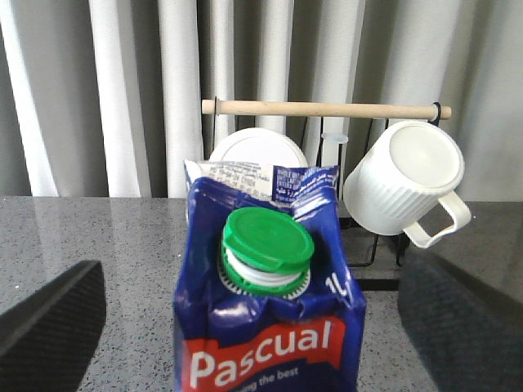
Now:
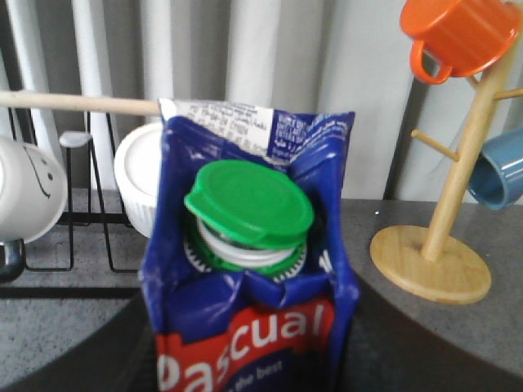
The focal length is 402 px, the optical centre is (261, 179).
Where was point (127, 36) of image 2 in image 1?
[302, 54]
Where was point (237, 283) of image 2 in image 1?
moved
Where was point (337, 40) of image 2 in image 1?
[493, 48]
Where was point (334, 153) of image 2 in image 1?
moved
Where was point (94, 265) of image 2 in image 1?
hidden
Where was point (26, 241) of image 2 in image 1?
hidden
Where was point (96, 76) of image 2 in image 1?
[279, 91]
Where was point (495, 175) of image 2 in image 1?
out of view
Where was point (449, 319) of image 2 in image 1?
out of view
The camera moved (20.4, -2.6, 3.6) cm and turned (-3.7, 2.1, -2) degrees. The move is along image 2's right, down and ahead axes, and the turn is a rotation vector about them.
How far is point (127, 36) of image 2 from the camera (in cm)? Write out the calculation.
In image 1: (302, 54)
Lens distortion: small
Corrected for the turn = (302, 54) rotated by (3.7, -2.1, 2) degrees = (293, 27)
Shift in x = 293 − 127 = 166 px
Pixels from centre = 293 − 261 = 32 px
Depth = (focal length × move right − pixels from centre × move ahead) ÷ shift = (402 × 20.4 − 32 × 3.6) ÷ 166 = (8200.8 − 115.2) ÷ 166 = 8085.6 ÷ 166 = 48.7 cm
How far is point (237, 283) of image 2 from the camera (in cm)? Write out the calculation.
In image 1: it moved, so can't triangulate
Estimated depth ≈ 9.0 cm
